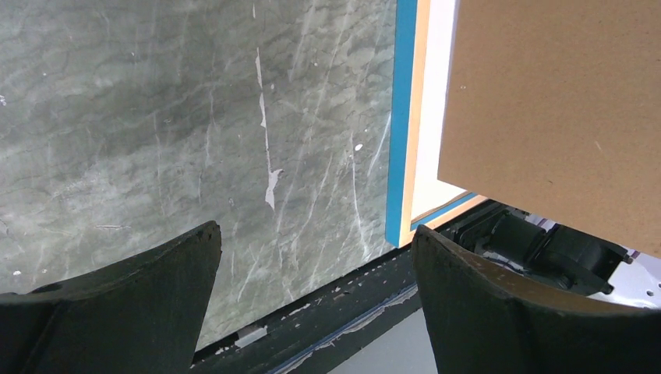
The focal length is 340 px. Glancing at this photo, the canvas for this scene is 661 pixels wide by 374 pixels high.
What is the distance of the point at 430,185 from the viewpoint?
37.5cm

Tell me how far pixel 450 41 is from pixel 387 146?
110mm

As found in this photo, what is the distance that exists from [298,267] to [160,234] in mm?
123

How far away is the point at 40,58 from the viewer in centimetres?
15.0

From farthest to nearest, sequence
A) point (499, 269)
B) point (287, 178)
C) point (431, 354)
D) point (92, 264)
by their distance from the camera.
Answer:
point (431, 354), point (287, 178), point (92, 264), point (499, 269)

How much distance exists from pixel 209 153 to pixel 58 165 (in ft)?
0.251

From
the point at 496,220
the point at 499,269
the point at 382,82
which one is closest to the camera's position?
the point at 499,269

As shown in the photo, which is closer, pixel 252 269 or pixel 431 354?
pixel 252 269

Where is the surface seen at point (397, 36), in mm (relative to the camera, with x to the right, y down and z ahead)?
(54, -122, 268)

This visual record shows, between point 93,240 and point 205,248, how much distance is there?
0.108 meters

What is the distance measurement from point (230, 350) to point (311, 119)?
0.205 m

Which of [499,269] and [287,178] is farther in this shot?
[287,178]

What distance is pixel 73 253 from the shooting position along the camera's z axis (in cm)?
18.7

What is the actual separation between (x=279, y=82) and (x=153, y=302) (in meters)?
0.167

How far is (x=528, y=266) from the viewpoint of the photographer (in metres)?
0.443

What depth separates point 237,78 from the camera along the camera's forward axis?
206mm

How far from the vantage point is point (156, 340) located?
93 millimetres

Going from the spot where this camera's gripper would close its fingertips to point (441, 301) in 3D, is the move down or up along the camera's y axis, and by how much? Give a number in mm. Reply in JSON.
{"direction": "down", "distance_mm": 19}

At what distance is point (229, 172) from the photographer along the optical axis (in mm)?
226

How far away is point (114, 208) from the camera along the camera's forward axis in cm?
19.1

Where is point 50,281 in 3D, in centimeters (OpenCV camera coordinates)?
(-15.6, 5.2, 18.5)

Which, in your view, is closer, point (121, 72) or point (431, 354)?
point (121, 72)

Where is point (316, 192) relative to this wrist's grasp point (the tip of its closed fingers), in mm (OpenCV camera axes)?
(-4, -15, 130)

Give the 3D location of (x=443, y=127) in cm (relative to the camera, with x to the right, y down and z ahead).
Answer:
(11.4, -6.2, 33.6)

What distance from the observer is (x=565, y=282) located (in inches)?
16.01

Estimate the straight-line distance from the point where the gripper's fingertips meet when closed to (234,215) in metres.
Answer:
0.110

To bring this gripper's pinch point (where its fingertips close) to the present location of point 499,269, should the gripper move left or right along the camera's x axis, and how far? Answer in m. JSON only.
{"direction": "right", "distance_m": 0.054}
